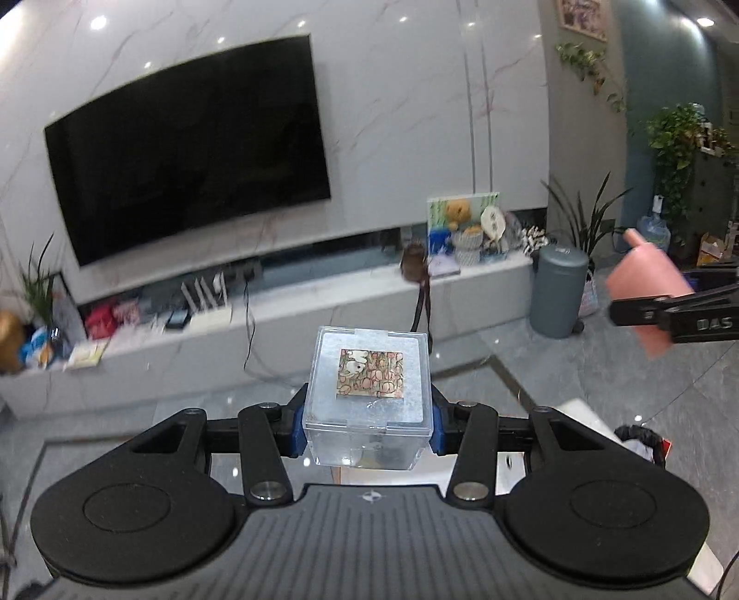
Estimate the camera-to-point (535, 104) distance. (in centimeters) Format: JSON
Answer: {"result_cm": 136}
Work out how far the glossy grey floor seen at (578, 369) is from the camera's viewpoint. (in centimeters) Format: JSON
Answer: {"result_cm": 127}
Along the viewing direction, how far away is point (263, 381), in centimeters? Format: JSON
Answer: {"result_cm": 143}
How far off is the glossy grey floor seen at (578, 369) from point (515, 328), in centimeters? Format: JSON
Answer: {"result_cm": 40}
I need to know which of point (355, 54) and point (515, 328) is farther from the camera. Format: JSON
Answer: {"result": "point (515, 328)"}
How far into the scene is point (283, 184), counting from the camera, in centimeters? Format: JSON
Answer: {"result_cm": 122}
